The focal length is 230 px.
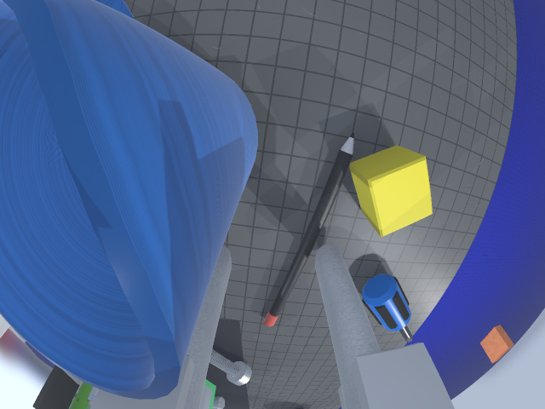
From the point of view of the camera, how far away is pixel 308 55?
0.088m

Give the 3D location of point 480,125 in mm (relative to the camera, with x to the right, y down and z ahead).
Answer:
(127, -48, 94)

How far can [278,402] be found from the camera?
230 mm

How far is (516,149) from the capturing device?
664 millimetres

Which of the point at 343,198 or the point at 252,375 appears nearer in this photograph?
the point at 343,198

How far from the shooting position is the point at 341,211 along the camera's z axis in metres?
0.117

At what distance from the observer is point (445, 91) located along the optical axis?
3.50 inches

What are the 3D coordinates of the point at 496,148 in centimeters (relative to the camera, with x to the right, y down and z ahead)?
(14.8, -3.7, 9.8)

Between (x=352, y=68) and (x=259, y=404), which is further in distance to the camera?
(x=259, y=404)

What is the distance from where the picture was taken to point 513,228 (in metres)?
0.841

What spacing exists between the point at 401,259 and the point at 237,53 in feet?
0.490

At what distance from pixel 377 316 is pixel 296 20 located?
0.559 feet

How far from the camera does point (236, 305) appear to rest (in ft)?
0.480

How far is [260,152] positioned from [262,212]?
31 mm

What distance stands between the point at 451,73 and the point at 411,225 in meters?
0.092

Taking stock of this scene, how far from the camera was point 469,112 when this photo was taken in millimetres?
92
